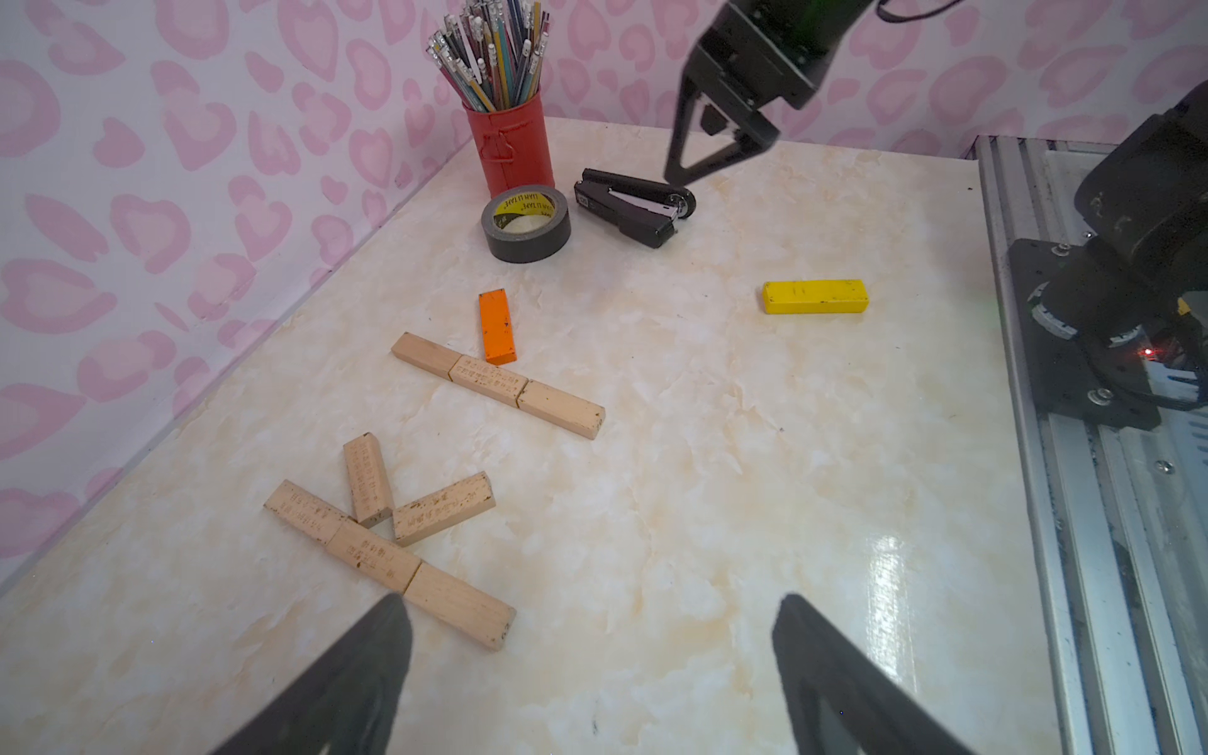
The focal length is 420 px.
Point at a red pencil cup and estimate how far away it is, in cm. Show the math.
Position in the image: (509, 147)
Opposite edges: (479, 155), (547, 140)
Size in the image = √((547 - 479)² + (155 - 140)²) = 70 px
Physical size ≈ 8.4 cm
Distance from the camera = focal length · physical size / size in the image = 420 · 8.4 / 70 = 50.4 cm
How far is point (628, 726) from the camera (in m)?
0.251
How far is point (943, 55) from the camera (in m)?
0.493
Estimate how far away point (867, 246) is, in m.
0.454
